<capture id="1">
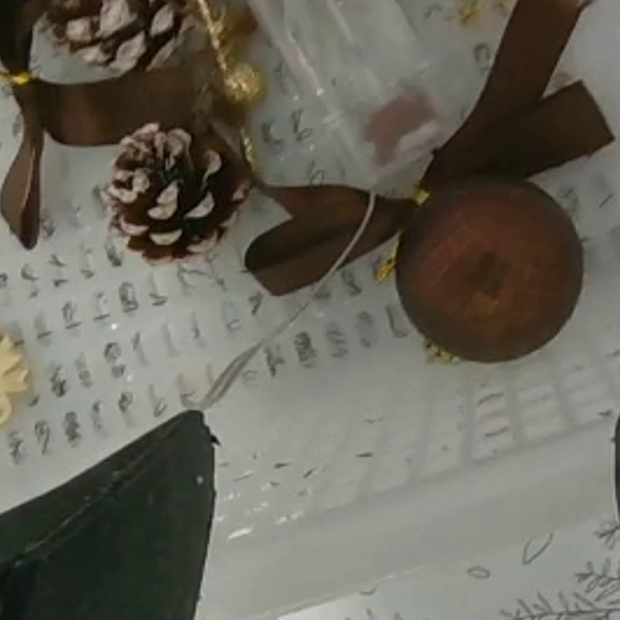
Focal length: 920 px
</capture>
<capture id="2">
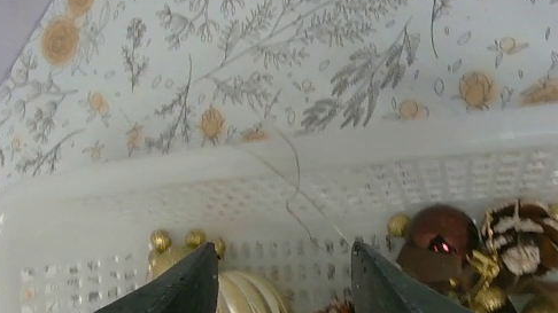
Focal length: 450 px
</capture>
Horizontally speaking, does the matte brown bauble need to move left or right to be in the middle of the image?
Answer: Left.
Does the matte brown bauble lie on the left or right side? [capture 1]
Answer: Right.
